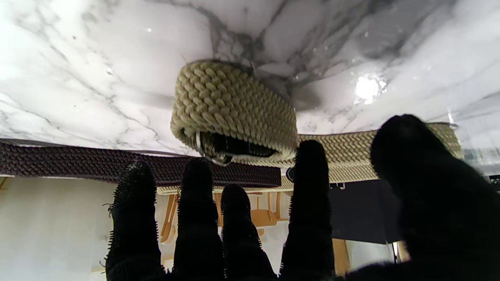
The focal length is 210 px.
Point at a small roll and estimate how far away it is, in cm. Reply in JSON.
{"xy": [234, 109], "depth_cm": 9.7}
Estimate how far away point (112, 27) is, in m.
0.081
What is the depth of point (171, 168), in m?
0.263
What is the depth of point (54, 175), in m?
0.215
